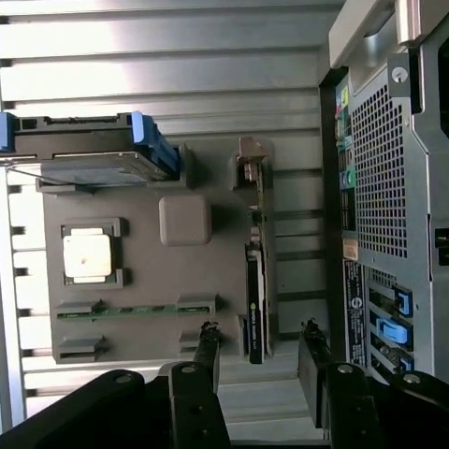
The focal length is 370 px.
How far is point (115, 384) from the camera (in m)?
0.093
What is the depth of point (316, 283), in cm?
36.2
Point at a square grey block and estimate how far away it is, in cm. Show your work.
Location: (184, 214)
Endpoints: (183, 195), (186, 245)
Apparent span = √((186 − 183)² + (245 − 195)²) = 50 px
Actual span ≈ 2.9 cm
Distance from the camera = focal length × actual span / apparent span = 370 × 2.9 / 50 = 21.5 cm
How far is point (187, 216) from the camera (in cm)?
21.1
